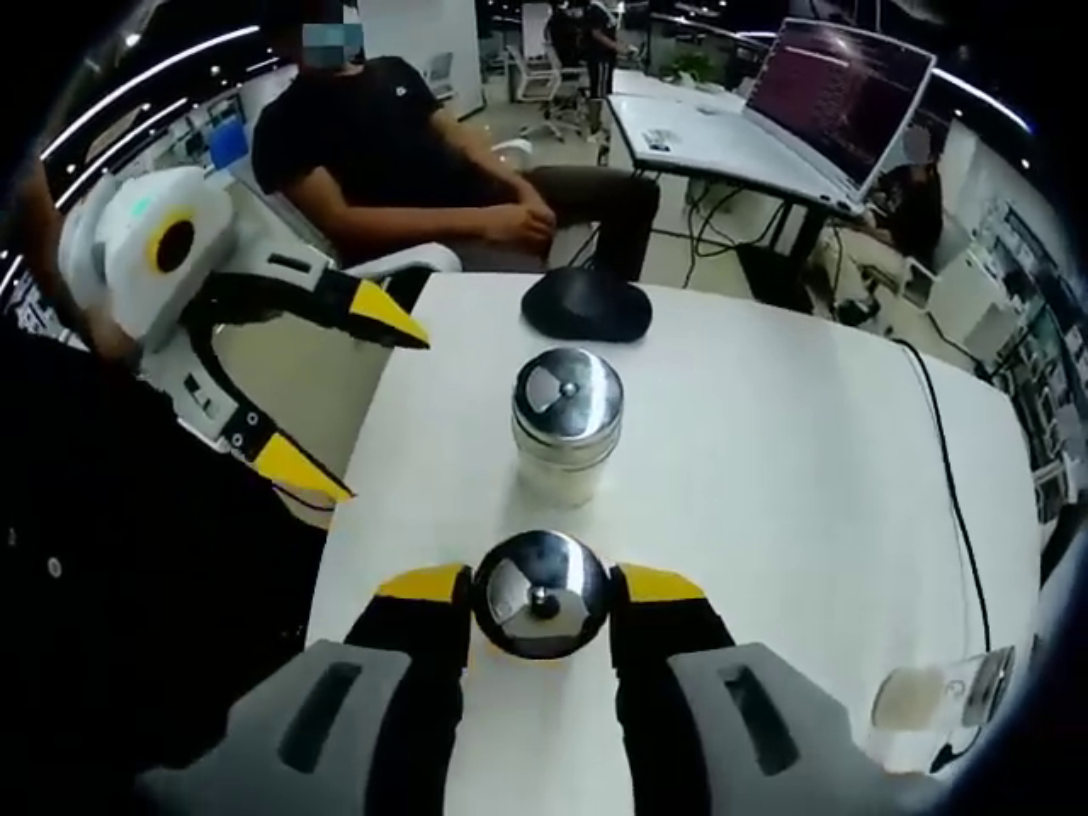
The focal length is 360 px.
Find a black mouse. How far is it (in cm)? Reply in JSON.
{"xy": [575, 305], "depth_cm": 25.8}
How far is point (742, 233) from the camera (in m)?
1.666
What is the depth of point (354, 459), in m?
0.221
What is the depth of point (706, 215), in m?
1.692
